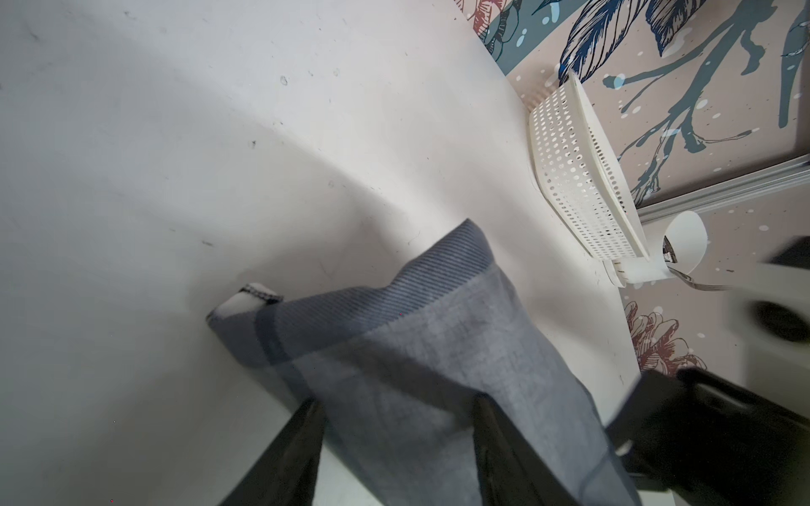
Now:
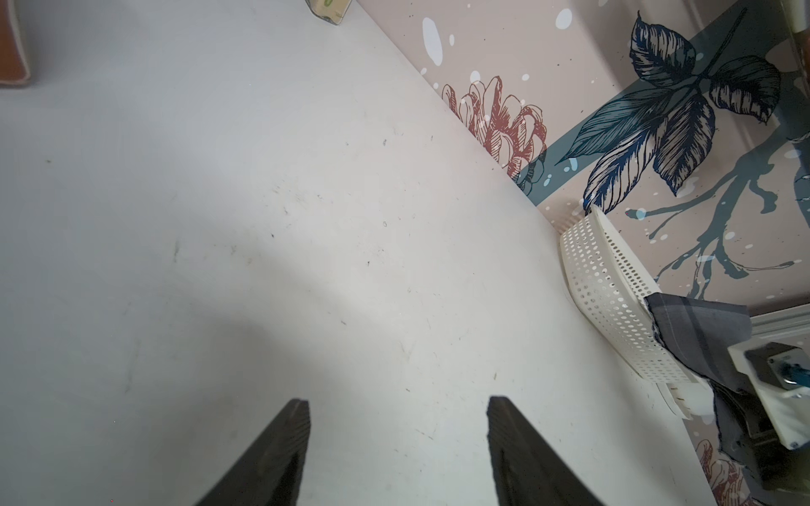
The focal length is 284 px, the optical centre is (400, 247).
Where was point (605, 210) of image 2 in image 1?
[582, 78]
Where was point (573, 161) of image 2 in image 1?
[555, 7]
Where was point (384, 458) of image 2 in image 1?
hidden
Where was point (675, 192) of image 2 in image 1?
[661, 51]
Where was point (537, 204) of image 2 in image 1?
[507, 72]
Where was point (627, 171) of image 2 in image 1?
[616, 22]
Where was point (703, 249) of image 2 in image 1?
[671, 122]
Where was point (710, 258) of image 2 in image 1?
[675, 132]
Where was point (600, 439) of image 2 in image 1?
[555, 323]
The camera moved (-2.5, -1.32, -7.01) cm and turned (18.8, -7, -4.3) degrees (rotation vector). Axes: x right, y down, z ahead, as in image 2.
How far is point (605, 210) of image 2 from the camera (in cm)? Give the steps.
In image 1: (582, 78)
Lens distortion: small, but non-square pixels can throw off triangulation
Estimated depth ≈ 61.1 cm
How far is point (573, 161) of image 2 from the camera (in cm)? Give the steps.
In image 1: (555, 7)
Lens distortion: small, but non-square pixels can throw off triangulation
Estimated depth ≈ 55.5 cm
